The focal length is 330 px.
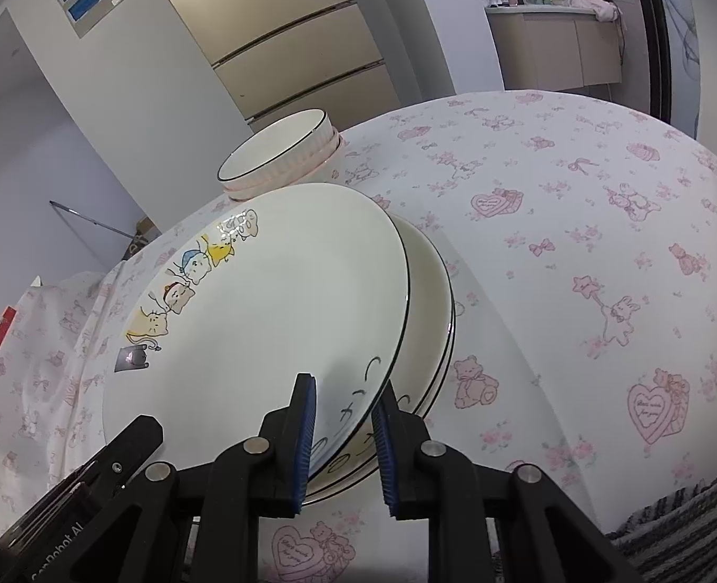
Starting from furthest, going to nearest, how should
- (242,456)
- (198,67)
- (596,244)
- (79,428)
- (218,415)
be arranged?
1. (198,67)
2. (79,428)
3. (596,244)
4. (218,415)
5. (242,456)

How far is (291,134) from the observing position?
0.997ft

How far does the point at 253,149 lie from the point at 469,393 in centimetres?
30.5

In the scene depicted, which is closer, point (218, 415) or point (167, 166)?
point (218, 415)

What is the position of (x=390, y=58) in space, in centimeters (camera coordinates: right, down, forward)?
(17.5, -115.7, 130.1)

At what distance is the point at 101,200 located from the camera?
2427 millimetres

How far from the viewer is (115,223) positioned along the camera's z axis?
2.58 m

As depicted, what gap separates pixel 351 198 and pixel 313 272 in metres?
0.05

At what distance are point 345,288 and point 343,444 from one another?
0.09 meters

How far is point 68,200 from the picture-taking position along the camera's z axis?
2.00 meters

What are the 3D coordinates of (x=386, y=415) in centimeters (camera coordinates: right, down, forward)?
(0.9, 3.6, 9.0)

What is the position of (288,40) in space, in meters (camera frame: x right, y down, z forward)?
(-0.209, -0.815, 0.794)

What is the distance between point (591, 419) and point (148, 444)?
22.0cm

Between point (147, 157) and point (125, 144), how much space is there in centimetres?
16.2

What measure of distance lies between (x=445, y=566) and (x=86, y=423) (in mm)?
388

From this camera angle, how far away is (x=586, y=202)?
0.20 metres

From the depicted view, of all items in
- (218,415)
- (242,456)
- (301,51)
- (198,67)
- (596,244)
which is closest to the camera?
(242,456)

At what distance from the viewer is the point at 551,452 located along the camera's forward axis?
0.383 ft

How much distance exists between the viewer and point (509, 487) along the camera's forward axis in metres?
0.06

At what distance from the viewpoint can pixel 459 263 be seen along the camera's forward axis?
0.21m

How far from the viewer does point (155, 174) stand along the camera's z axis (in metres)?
1.45

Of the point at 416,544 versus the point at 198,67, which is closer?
the point at 416,544

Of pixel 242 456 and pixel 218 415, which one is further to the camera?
pixel 218 415
